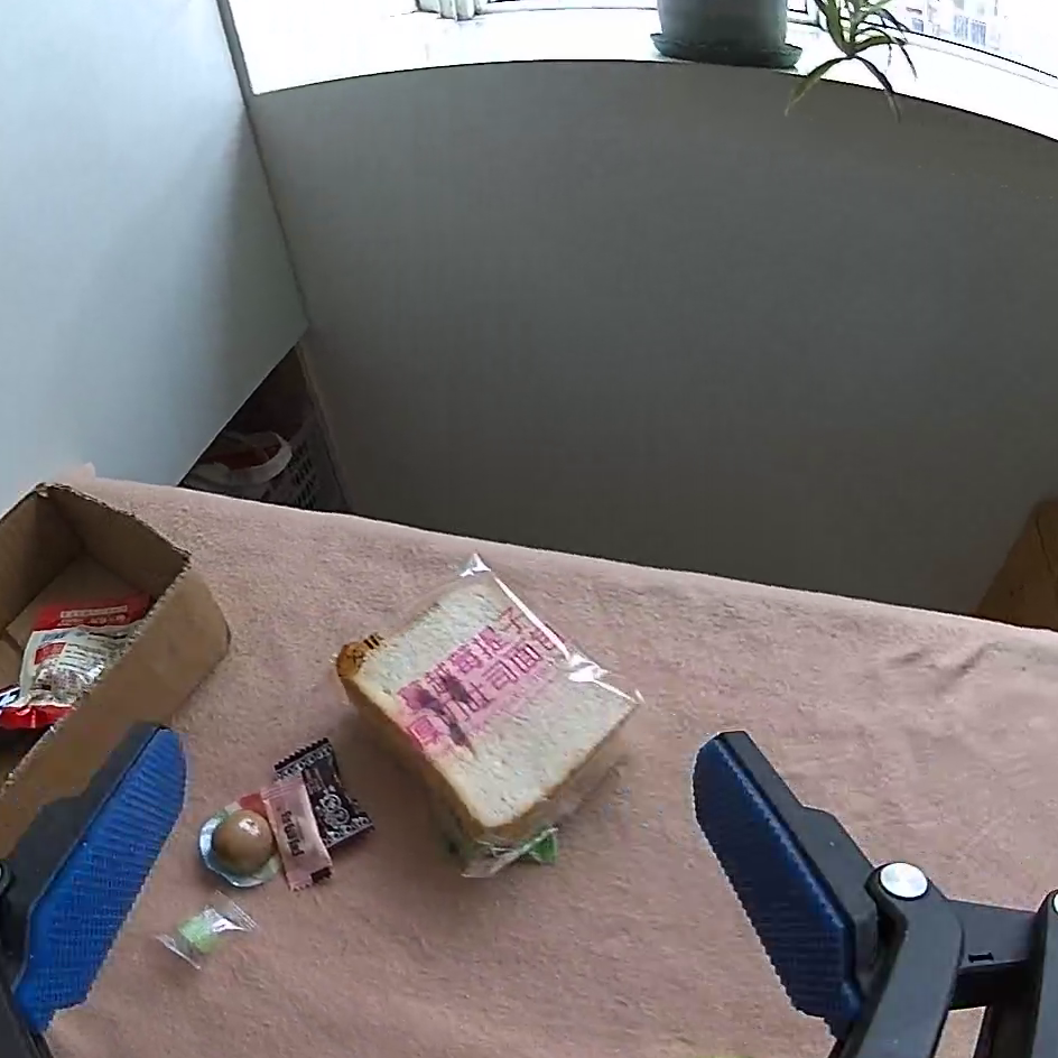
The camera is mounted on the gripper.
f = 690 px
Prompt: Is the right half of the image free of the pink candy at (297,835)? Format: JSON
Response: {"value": "yes"}

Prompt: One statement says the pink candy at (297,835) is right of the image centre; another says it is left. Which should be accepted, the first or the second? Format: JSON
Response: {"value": "the second"}

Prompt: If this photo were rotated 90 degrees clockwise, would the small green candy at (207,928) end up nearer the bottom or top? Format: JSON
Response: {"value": "top"}

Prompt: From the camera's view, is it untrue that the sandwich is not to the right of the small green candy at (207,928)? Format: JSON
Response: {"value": "yes"}

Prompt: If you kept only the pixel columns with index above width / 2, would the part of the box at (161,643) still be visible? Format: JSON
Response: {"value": "no"}

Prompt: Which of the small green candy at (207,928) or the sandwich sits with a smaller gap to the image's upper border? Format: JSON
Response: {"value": "the sandwich"}

